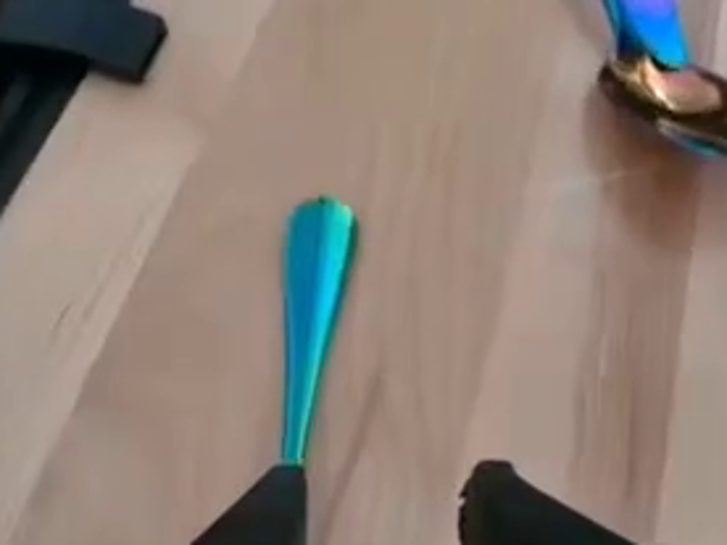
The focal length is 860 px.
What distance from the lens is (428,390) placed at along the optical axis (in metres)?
0.212

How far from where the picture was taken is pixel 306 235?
0.232m

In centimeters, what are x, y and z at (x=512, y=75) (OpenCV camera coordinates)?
(4.5, -6.0, 27.1)

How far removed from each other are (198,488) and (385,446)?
0.046m

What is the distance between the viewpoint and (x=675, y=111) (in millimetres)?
247

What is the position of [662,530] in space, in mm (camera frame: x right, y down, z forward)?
(69, 60, 197)

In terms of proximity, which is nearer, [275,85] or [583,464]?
[583,464]

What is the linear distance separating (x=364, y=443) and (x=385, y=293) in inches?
1.68

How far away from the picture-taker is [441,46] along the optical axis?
0.277m

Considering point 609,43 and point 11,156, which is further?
point 609,43

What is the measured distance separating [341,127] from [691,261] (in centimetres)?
10.5

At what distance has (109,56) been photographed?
0.258 meters

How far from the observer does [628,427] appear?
21.0 cm

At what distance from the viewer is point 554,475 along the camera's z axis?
202 millimetres

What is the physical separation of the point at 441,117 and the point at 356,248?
54 millimetres

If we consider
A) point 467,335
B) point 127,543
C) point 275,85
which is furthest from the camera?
point 275,85

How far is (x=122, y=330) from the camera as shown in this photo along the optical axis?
8.49 inches

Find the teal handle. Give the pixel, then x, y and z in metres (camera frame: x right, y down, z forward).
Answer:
(309, 322), at (-0.014, 0.013, 0.218)
